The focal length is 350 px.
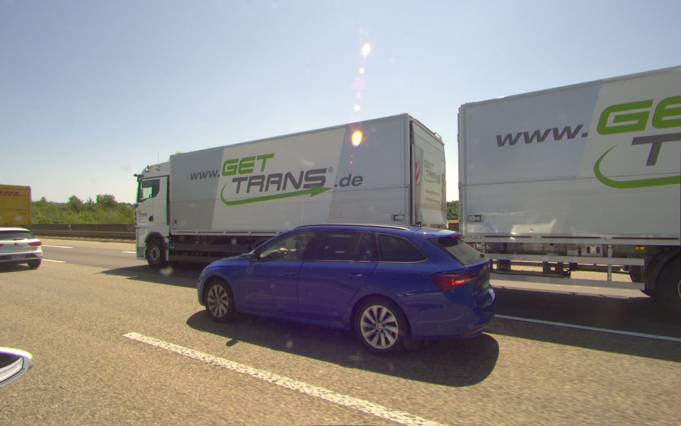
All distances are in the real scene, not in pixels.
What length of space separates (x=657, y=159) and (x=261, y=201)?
798 cm

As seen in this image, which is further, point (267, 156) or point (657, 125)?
point (267, 156)

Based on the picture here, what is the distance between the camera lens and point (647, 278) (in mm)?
5546

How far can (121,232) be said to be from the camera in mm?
28645

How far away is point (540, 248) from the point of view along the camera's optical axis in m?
6.31

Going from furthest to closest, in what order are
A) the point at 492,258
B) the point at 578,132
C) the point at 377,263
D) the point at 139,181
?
the point at 139,181 → the point at 578,132 → the point at 492,258 → the point at 377,263

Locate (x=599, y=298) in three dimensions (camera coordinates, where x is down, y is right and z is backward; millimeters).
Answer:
(1530, 5206, -7011)

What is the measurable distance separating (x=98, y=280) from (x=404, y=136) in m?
8.67

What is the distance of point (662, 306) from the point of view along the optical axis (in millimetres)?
6341

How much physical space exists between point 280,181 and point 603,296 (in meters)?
7.62

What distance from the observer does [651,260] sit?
220 inches

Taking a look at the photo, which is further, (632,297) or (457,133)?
(632,297)

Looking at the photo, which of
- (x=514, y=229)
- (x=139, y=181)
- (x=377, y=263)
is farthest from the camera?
(x=139, y=181)

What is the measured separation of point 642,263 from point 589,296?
1140 millimetres

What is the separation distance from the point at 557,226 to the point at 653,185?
1.36 metres

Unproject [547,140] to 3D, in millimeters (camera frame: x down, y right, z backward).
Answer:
(-1282, 3466, -5851)

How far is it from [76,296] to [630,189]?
10.3 meters

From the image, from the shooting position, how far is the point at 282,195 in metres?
8.86

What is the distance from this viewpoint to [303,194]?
8.57m

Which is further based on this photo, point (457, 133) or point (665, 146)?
point (457, 133)

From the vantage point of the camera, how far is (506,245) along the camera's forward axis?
6.65 m

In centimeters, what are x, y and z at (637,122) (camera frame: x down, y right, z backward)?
(-143, 456, -535)

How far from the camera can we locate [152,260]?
11.9 m
